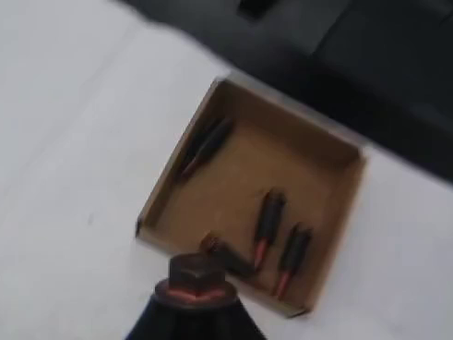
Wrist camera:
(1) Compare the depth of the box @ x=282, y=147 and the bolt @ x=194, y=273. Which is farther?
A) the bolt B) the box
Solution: B
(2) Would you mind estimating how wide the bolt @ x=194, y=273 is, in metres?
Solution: 0.013 metres.
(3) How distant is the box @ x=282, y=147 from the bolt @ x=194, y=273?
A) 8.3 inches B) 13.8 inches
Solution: B
